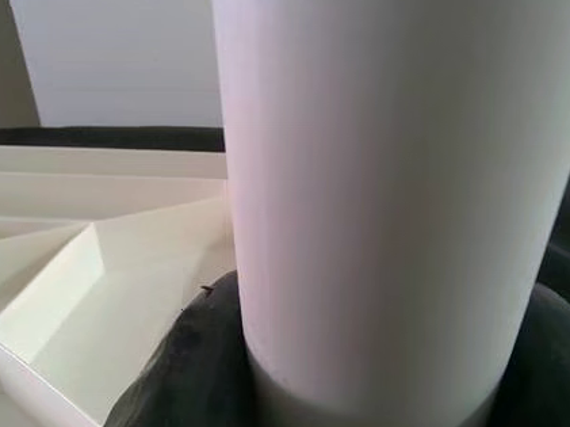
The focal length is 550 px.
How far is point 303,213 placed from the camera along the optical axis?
0.054 meters

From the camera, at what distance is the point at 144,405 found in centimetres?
6.0

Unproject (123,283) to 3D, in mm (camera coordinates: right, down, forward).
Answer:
(-99, 44, 340)

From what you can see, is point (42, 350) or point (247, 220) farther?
point (42, 350)

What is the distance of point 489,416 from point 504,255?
0.025m

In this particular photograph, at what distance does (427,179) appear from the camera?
0.165 feet

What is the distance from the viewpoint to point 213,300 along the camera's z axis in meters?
0.075

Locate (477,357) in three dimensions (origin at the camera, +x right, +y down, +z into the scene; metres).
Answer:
(0.021, 0.016, 0.058)

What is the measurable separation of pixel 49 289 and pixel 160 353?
0.260 metres

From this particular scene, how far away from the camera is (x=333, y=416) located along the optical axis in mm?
62

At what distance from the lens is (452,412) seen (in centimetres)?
6.1

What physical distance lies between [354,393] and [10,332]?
0.256m

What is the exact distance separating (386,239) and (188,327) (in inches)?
1.21

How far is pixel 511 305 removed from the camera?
0.058 m

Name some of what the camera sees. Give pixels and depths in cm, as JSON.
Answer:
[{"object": "leg", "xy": [408, 191], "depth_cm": 5.1}]

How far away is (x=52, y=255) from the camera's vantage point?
32.7 cm

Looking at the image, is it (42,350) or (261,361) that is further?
(42,350)
